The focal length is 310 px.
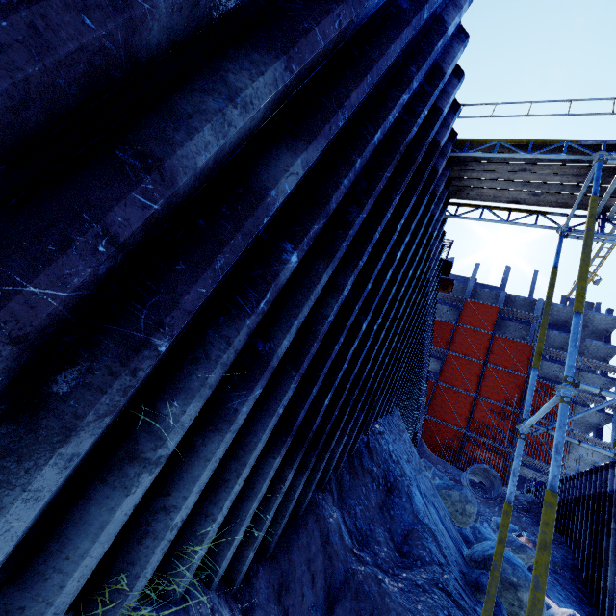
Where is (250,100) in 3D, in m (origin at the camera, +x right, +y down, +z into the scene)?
(-0.29, -1.03, 1.54)

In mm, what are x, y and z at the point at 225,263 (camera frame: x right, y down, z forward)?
(-449, -244, 1682)

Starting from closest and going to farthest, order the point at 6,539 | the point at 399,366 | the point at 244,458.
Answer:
the point at 6,539, the point at 244,458, the point at 399,366

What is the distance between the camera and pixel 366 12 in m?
2.34

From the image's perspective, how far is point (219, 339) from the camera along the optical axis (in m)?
1.88

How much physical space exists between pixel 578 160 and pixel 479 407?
31.9m

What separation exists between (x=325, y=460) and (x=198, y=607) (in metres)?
2.28

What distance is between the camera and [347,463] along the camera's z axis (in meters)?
5.31

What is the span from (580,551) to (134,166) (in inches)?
818

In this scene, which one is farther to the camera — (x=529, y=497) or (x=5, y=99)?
(x=529, y=497)

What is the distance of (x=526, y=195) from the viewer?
245 inches

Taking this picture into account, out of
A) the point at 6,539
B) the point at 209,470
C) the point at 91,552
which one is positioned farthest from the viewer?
the point at 209,470

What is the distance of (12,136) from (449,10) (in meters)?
5.20

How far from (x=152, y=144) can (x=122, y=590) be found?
2320 millimetres

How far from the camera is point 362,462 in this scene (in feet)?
18.3

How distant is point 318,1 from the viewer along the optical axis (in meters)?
1.85

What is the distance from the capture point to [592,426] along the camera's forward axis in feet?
109

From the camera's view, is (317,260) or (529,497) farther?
(529,497)

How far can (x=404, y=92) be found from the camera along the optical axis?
3176 millimetres

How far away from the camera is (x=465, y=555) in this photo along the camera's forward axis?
595 cm

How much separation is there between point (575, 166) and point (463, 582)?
7.14 m

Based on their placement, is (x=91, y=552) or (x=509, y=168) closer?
(x=91, y=552)

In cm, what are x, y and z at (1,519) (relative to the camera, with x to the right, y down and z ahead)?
(-109, 75, 109)
